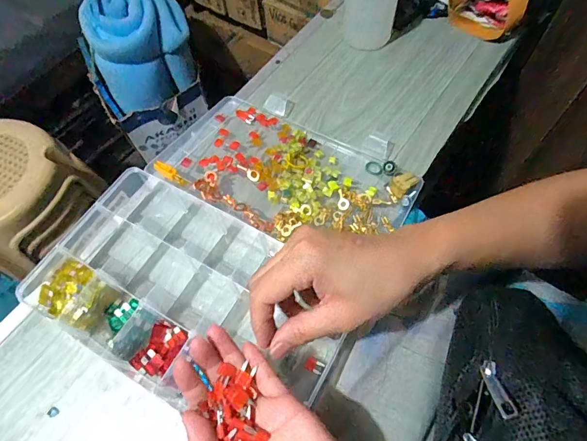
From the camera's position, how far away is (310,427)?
250 mm

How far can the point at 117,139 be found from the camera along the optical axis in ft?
4.35

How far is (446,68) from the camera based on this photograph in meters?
0.53

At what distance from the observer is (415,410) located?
0.32m

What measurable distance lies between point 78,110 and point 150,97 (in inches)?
14.15

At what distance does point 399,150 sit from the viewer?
46.2cm

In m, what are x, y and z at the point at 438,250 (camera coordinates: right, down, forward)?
(0.100, 0.021, 0.263)

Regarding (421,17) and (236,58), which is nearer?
(421,17)

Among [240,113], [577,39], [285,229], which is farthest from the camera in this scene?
[577,39]

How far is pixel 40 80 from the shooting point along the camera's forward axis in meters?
1.11

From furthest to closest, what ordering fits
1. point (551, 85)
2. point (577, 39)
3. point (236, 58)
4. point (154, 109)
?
point (236, 58) → point (154, 109) → point (551, 85) → point (577, 39)

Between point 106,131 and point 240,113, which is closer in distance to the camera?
point 240,113

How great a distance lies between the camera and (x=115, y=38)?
2.951 feet

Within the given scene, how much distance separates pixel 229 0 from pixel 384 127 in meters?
0.78

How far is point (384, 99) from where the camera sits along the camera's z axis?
506 mm

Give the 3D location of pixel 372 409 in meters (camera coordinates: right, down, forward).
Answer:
(0.066, 0.159, 0.320)

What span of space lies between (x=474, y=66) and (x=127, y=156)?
1.19 m

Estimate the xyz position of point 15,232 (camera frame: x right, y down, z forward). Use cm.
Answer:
(-60.2, 2.7, 82.5)

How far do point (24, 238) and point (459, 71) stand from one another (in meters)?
0.92

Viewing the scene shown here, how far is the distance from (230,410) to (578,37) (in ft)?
2.20

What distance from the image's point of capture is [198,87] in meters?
1.11

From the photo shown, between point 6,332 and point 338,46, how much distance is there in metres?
0.53

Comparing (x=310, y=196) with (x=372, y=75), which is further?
(x=372, y=75)
